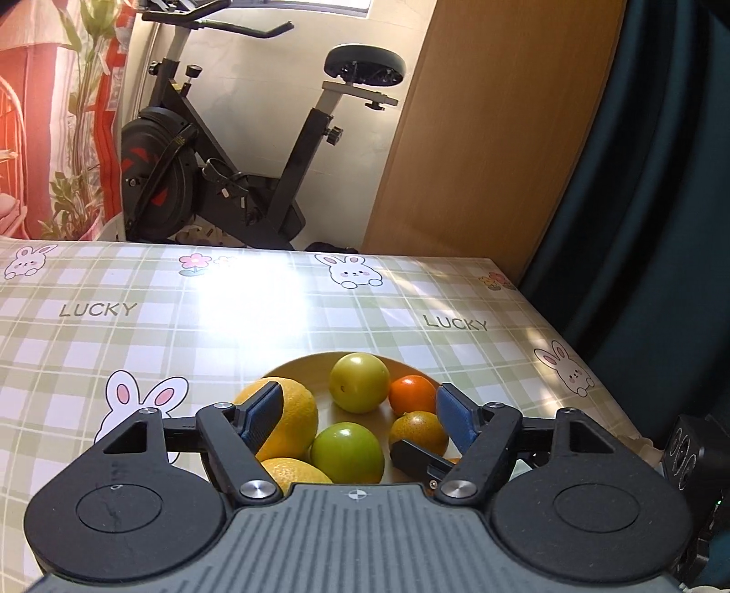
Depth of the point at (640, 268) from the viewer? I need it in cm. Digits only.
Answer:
36.6
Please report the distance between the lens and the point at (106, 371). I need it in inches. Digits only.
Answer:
9.0
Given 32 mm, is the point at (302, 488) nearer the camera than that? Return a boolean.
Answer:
False
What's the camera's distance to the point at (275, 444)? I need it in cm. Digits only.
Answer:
19.1
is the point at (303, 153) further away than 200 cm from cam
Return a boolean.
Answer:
False
